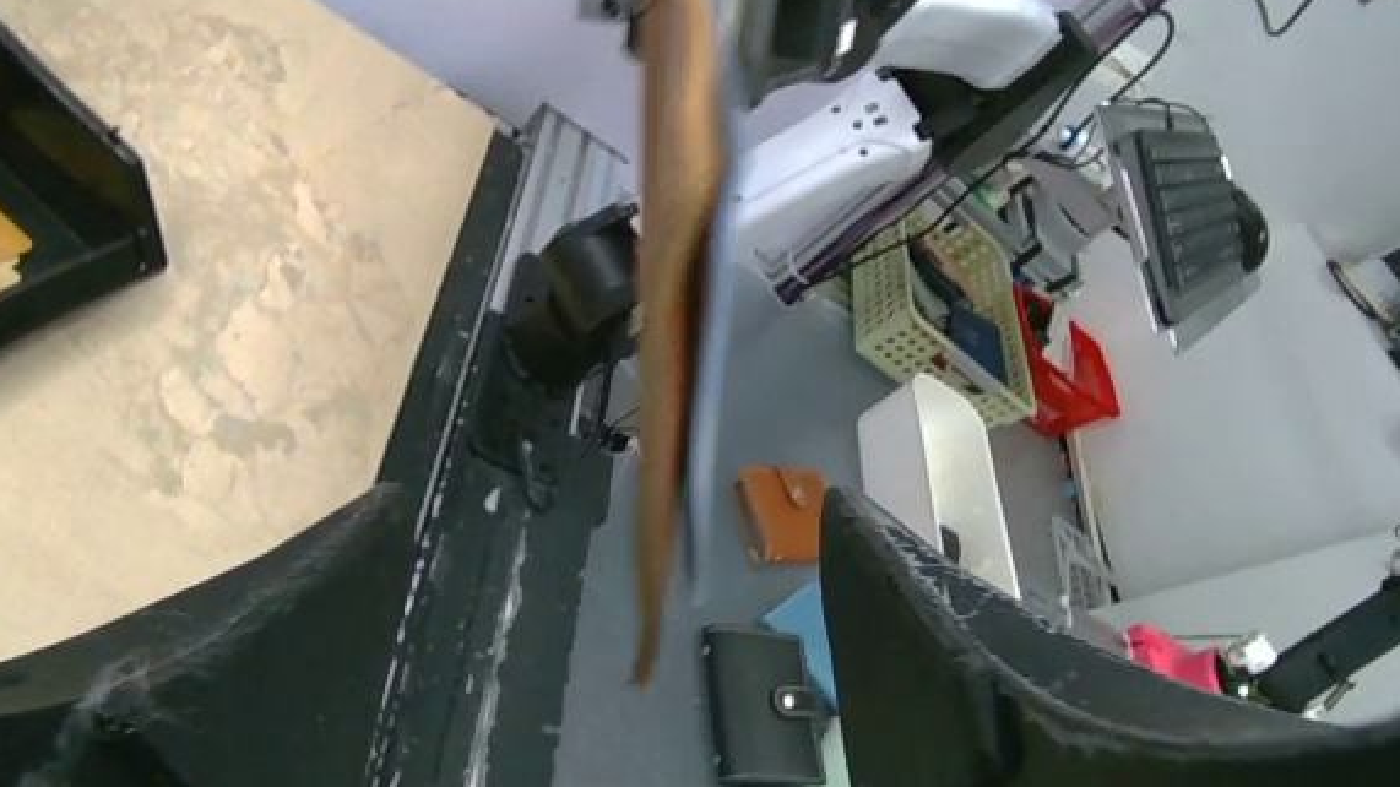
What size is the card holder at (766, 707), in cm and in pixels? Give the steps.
True size ~ 10.6 cm
Opposite edges: (755, 628), (774, 786)
Size in the image = sqrt((774 - 755)**2 + (786 - 628)**2) = 159 px
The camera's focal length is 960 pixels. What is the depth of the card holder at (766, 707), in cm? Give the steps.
Distance = focal length * true size / size in the image = 960 * 10.6 / 159 = 64.0 cm
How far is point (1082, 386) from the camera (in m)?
3.09
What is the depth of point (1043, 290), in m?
1.51
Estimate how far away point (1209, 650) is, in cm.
98.3
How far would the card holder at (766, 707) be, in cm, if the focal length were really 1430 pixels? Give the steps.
Distance = focal length * true size / size in the image = 1430 * 10.6 / 159 = 95.3 cm
